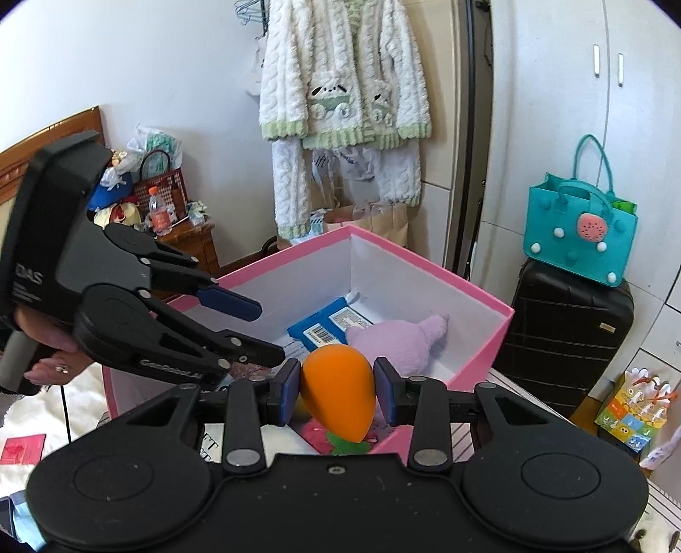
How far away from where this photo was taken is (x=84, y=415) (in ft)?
1.572

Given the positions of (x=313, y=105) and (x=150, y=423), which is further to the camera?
(x=313, y=105)

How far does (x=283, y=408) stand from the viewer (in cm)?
10.7

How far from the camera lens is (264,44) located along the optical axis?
0.931m

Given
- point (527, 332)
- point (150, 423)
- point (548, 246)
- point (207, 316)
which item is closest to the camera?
point (150, 423)

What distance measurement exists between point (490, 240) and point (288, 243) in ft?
2.849

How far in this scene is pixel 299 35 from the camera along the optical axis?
2.025 feet

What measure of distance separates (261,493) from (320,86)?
90.1cm

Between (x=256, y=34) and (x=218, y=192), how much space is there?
75.2cm

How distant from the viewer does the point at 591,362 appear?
24.46 inches

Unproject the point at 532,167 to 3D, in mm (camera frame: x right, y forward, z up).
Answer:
(551, 715, 359)

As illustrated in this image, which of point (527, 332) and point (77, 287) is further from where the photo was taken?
point (527, 332)

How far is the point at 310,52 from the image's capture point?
66.0cm

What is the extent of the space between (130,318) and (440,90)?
3.669 feet

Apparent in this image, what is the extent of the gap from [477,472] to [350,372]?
9.4cm

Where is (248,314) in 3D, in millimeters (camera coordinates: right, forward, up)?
(-69, 243, -15)

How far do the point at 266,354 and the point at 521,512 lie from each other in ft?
0.574

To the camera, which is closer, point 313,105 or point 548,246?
point 548,246

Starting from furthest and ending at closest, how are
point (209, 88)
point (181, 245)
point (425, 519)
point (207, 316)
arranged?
point (209, 88), point (181, 245), point (207, 316), point (425, 519)

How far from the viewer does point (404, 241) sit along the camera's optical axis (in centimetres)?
115.2

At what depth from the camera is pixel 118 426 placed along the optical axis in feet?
0.201

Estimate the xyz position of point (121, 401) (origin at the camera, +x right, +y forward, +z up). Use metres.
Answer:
(-0.151, 0.177, -0.075)

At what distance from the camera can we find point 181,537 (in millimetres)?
37
